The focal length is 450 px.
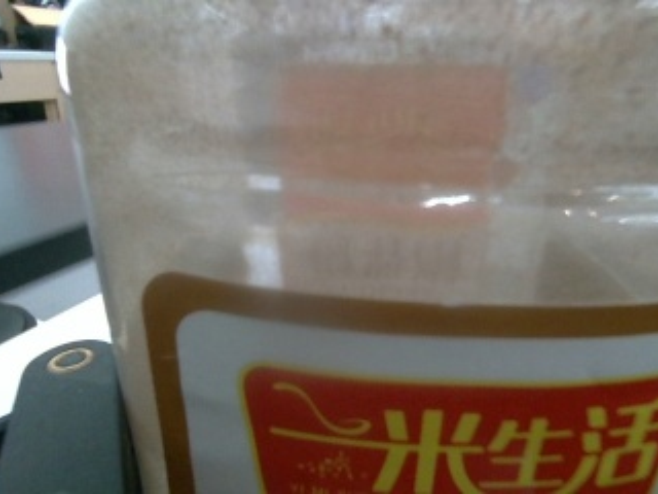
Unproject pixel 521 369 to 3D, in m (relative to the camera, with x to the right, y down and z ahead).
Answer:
(0.025, 0.016, 0.056)

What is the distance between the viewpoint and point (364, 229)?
0.057 meters

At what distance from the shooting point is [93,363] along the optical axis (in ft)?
0.275

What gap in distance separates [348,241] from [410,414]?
24 mm

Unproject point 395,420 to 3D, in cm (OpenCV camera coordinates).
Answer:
(0.9, 2.3, 5.9)

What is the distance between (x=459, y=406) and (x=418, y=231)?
2.4cm

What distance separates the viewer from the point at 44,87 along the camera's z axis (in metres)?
2.319

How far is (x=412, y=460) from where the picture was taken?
6.1 centimetres

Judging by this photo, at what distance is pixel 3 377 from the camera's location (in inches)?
15.69

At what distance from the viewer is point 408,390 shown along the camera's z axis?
0.188ft

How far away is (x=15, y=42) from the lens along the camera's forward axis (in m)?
2.336

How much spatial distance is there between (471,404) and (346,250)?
1.02 inches

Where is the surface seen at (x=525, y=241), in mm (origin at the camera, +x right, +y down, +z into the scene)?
(25, -1, 56)

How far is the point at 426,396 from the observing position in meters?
0.057

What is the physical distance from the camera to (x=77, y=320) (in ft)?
1.598
